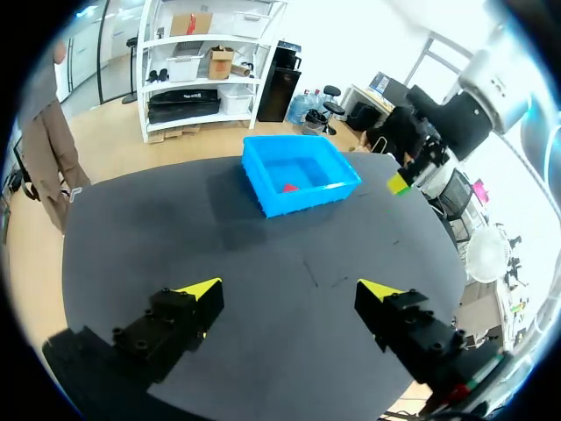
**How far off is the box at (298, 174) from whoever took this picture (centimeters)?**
About 43.7 centimeters.

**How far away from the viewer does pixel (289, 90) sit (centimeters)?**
Depth: 166.0 centimeters.

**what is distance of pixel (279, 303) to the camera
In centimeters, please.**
Roughly 25.9 centimeters from the viewpoint.

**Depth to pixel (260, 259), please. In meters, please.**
Maybe 0.294 meters.

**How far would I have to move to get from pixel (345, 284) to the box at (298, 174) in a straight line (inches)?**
10.7 inches or so.

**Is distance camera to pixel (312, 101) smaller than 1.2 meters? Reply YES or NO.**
NO

